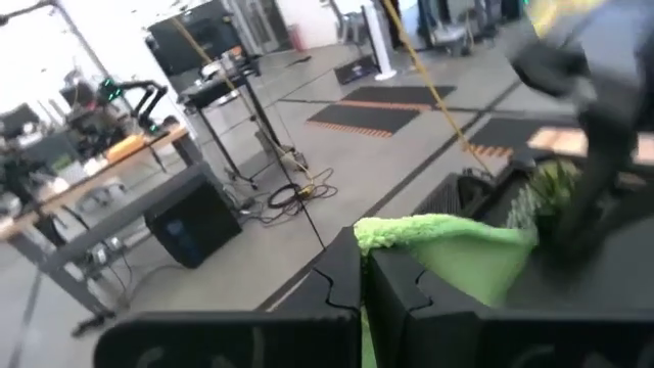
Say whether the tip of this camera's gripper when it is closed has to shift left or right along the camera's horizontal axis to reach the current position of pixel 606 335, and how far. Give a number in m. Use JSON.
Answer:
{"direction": "right", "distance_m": 0.020}

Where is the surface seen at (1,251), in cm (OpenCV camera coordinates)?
(-406.7, 80.6, 406.5)

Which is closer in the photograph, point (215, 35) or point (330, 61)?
point (215, 35)

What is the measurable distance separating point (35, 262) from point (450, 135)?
9.801 feet

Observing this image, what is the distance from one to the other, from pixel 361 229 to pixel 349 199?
89.98 inches

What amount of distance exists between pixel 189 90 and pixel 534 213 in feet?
8.768

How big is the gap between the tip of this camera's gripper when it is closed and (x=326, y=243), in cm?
199.4

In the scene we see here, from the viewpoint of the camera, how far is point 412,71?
414.1cm

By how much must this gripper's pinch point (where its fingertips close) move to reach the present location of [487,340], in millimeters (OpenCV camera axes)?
(7, -2, -73)

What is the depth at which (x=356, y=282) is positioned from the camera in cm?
6.9

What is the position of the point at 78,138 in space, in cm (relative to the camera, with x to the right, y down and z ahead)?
(-182.9, -35.3, 237.9)

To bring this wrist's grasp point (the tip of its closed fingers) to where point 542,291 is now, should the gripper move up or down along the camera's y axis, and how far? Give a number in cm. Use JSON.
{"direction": "down", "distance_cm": 12.6}

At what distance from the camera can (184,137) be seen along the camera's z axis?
2.407 m

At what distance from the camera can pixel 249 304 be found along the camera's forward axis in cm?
188.2

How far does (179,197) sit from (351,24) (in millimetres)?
4039

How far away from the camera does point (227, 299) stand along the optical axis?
6.525ft

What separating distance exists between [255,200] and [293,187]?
0.354 meters

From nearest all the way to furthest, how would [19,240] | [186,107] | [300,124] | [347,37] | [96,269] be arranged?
[19,240] < [96,269] < [186,107] < [300,124] < [347,37]

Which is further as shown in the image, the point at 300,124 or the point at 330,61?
the point at 330,61

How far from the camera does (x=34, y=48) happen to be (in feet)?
8.358

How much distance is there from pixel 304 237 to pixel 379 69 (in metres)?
3.100

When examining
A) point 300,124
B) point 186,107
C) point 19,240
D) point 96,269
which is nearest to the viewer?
point 19,240

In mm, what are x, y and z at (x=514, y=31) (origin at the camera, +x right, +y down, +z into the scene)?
(2299, -1936, 4067)

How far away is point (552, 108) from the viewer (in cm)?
239.1

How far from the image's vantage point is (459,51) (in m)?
3.998

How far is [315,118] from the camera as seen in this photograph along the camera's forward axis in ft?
13.212
